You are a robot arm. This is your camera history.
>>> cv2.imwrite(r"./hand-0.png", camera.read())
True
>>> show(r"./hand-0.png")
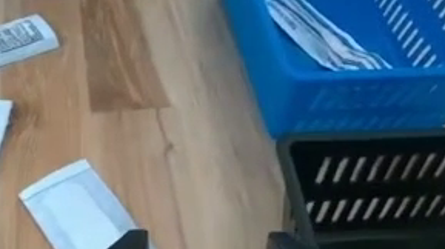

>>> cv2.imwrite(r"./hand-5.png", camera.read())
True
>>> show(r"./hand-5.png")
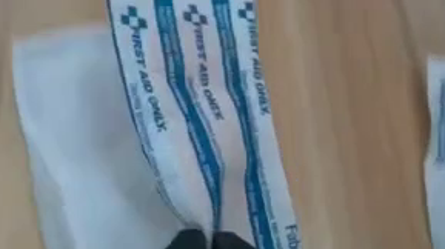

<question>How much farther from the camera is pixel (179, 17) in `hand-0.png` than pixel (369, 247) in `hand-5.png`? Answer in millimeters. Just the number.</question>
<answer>165</answer>
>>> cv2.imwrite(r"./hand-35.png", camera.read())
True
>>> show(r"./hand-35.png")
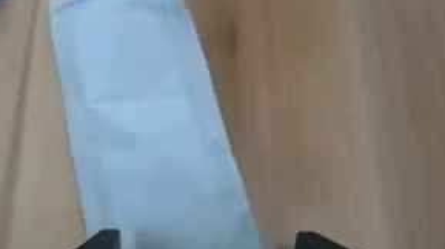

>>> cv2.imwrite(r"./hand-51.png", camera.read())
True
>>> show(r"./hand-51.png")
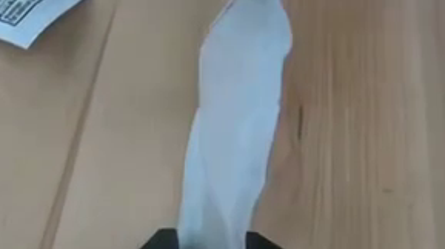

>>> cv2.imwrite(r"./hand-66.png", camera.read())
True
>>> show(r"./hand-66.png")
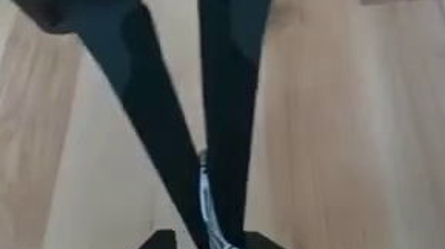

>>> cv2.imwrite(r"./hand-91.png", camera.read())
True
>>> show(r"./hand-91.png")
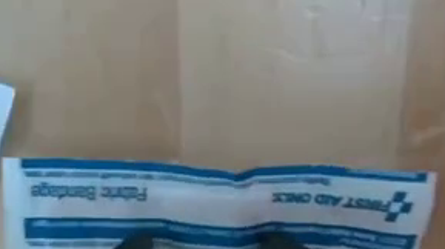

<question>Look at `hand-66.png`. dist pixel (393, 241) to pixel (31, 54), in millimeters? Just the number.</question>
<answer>190</answer>
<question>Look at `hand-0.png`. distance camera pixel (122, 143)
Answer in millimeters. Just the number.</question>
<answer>228</answer>
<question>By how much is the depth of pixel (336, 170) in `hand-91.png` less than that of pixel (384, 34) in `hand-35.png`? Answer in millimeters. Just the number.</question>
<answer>50</answer>
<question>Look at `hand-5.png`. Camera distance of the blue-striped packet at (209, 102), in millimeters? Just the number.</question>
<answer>136</answer>
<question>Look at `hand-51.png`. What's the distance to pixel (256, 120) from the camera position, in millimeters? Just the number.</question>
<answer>120</answer>
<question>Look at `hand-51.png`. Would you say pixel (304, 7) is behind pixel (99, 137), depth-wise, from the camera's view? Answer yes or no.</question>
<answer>yes</answer>
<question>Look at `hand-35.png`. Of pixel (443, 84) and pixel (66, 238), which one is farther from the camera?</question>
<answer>pixel (443, 84)</answer>
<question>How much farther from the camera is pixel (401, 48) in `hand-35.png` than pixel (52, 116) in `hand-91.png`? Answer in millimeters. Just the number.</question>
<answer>52</answer>
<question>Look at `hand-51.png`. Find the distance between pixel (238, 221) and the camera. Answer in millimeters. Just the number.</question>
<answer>106</answer>
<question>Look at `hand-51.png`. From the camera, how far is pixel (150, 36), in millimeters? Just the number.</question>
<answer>136</answer>
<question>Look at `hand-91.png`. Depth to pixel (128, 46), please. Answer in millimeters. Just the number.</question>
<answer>84</answer>
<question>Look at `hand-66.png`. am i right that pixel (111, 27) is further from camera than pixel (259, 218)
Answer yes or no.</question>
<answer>no</answer>
